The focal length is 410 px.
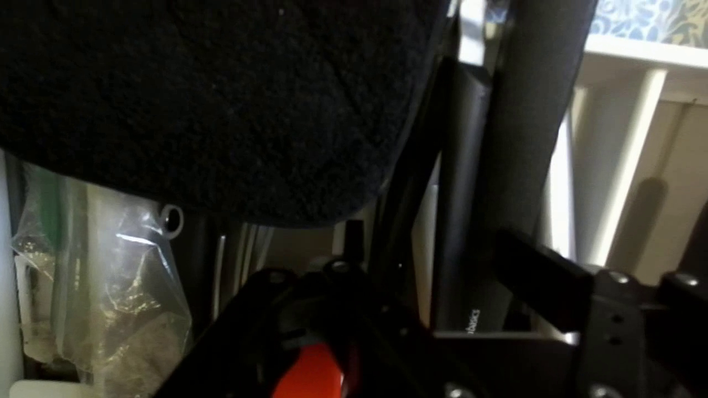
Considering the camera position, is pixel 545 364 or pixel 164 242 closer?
pixel 545 364

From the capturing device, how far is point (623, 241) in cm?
21.2

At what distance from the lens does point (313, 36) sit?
0.12m

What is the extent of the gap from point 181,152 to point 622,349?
12.7cm

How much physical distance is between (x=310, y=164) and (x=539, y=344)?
0.265 feet

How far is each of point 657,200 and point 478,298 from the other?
0.387 feet

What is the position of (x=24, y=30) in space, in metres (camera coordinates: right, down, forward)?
(-0.100, -0.051, 0.123)

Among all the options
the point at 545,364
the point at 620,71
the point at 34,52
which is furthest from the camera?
the point at 620,71

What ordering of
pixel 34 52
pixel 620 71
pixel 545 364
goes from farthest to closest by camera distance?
1. pixel 620 71
2. pixel 34 52
3. pixel 545 364

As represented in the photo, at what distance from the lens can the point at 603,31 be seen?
19.3 cm

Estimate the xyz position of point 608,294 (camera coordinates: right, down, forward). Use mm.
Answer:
(68, 26, 110)

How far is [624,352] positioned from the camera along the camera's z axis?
82 mm

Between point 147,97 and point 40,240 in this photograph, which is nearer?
point 147,97

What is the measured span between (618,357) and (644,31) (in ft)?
0.59

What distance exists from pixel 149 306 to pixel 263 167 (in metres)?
0.10

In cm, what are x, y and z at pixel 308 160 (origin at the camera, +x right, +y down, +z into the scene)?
(-1.5, -1.3, 12.9)

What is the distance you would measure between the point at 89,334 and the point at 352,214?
0.14 metres

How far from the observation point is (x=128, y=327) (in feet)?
0.59

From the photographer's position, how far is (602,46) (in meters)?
0.15

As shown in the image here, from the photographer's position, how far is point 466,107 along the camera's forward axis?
0.486ft

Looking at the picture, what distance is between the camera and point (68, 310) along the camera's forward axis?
18.3 cm

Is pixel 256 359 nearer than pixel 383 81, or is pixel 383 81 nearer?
pixel 256 359

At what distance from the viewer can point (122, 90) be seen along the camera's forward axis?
0.408ft
